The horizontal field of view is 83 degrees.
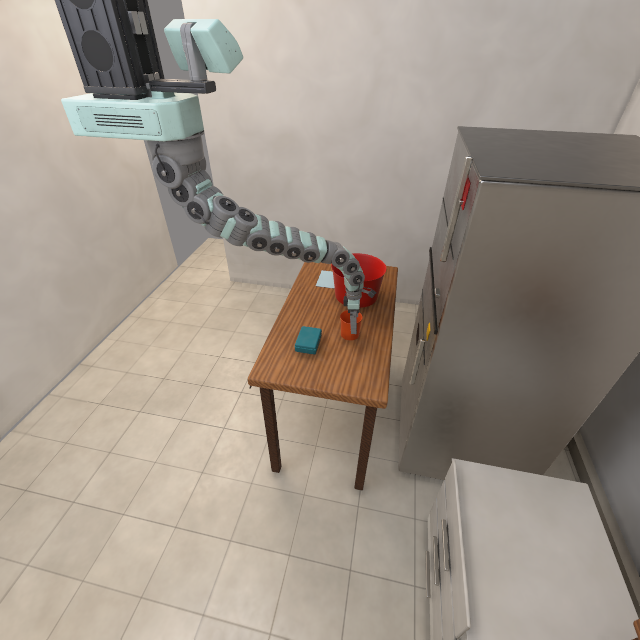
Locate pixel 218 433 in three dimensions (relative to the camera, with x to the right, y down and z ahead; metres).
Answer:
(-0.641, 0.716, 2.260)

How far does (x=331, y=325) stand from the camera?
5.937ft

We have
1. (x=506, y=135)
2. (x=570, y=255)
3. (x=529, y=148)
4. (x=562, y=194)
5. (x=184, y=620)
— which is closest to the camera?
(x=562, y=194)

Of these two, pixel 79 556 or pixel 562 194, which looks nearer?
pixel 562 194

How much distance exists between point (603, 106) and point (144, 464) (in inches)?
138.18

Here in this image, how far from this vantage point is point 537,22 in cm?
203.3

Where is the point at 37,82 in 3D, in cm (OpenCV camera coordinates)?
(-169.2, -142.2, 214.4)

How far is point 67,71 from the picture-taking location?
2.321 m

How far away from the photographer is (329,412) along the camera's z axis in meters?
2.392

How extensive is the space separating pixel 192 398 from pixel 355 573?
4.805 ft

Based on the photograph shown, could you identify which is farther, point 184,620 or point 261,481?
point 261,481

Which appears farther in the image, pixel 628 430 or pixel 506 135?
pixel 628 430

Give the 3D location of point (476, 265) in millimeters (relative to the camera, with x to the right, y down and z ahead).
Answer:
(526, -183, 1203)

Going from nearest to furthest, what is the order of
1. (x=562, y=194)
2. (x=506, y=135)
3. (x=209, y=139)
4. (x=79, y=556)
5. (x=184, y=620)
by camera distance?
(x=562, y=194) < (x=506, y=135) < (x=184, y=620) < (x=79, y=556) < (x=209, y=139)

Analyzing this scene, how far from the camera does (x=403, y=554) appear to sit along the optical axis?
68.65 inches

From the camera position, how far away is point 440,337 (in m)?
1.418

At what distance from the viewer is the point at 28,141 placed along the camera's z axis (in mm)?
2139

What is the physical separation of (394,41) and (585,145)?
149.0cm

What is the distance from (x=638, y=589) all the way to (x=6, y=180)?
378.3cm

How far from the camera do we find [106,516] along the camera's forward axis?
186.8 cm

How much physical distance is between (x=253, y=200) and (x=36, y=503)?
249.0cm

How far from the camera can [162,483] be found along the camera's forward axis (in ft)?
6.583

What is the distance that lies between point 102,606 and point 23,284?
6.058 ft
